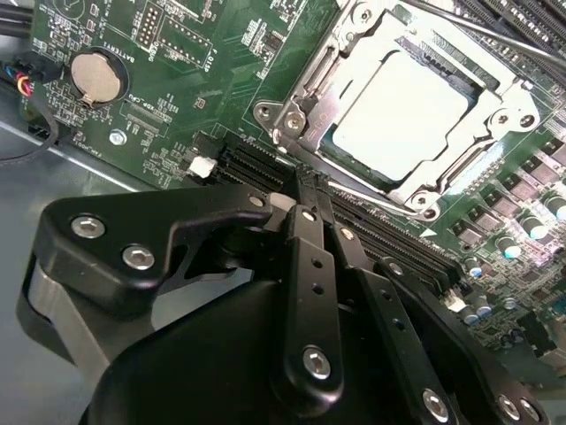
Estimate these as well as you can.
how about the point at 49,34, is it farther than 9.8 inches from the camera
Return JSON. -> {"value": false}
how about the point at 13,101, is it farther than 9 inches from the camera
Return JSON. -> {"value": false}
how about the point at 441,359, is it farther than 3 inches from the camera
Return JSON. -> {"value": true}
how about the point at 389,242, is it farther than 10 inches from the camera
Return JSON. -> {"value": false}
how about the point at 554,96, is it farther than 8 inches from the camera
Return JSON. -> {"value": false}
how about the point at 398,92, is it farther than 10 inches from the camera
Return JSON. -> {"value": false}
